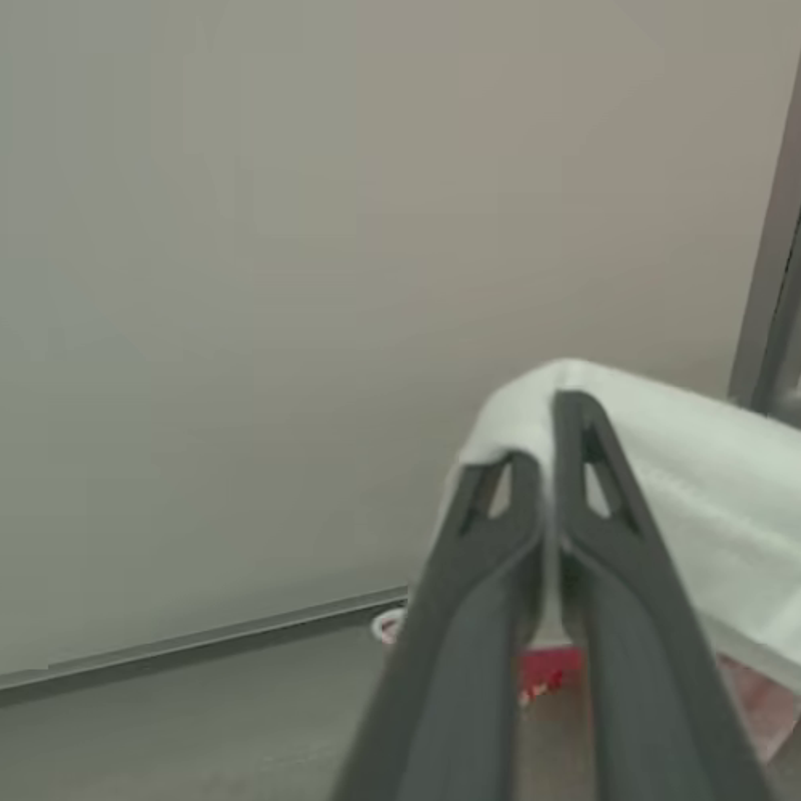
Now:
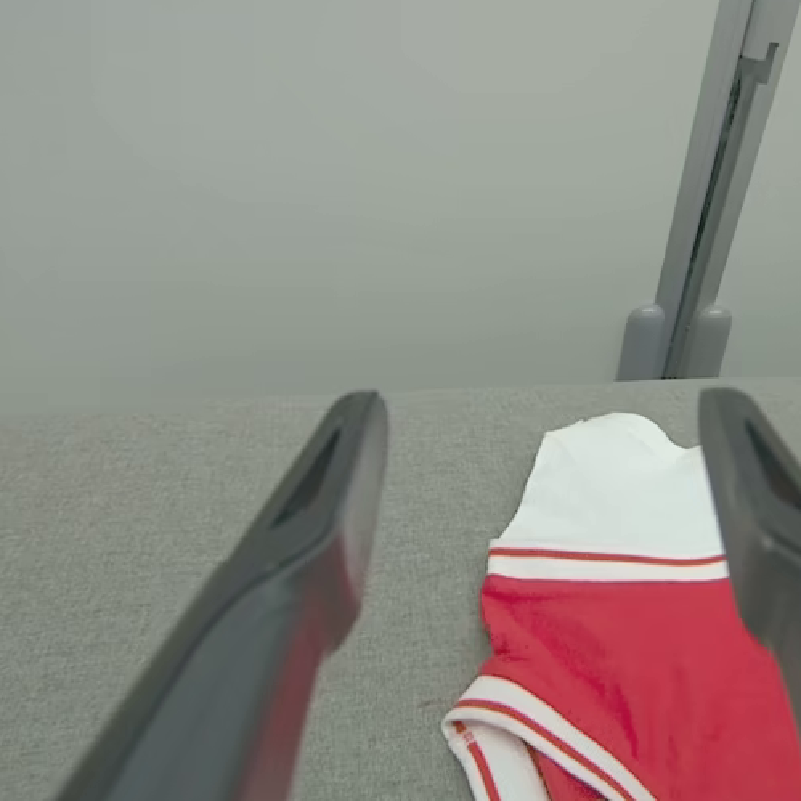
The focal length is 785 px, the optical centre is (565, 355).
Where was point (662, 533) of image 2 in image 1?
out of view
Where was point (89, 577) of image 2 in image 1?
out of view
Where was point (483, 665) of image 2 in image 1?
out of view
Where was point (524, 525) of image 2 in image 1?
out of view
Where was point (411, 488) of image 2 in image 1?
out of view
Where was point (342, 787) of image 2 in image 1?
out of view
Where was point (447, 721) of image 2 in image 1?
out of view
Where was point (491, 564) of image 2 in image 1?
out of view
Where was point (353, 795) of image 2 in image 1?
out of view
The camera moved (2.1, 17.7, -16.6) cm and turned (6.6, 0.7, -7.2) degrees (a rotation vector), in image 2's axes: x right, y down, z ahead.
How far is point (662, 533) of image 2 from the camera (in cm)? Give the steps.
Same point in image 1: out of view, so can't triangulate
Estimated depth ~ 34.6 cm
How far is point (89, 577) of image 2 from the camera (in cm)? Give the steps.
Same point in image 1: out of view, so can't triangulate
Estimated depth ~ 32.0 cm
